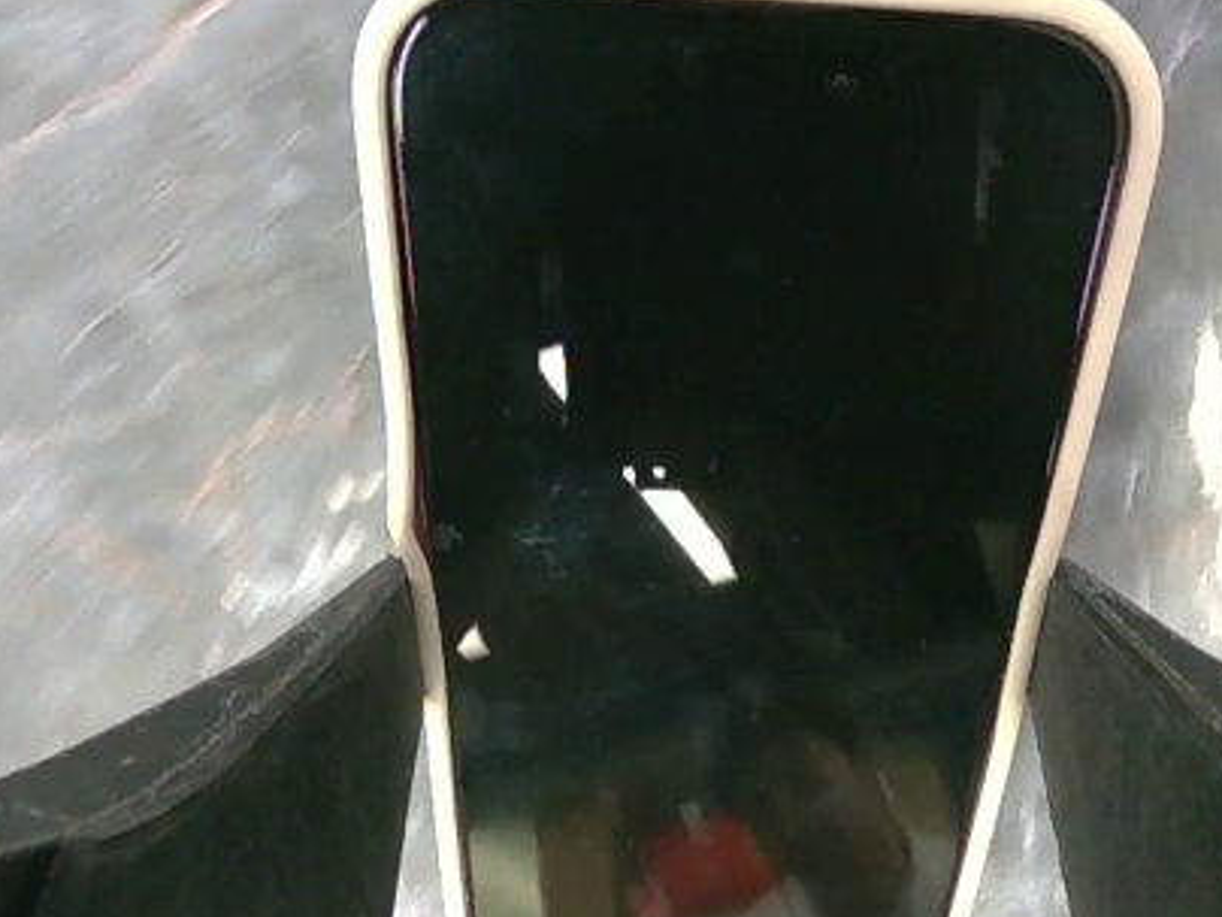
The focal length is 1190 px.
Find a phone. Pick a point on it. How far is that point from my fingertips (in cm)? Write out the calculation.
Where the fingertips would meet: at (735, 589), depth ≈ 14.9 cm
Phone: at (751, 237), depth ≈ 11.7 cm
Forward = object depth − fingertip depth = 11.7 − 14.9 = -3.2 cm
Right of the fingertips ≈ 0.2 cm
Down from the fingertips ≈ -3.9 cm
Distance = √(forward² + right² + down²) = √((-3.2)² + 0.2² + (-3.9)²) = 5.0 cm
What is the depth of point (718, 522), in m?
0.133
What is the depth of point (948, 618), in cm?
13.9
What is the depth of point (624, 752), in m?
0.150
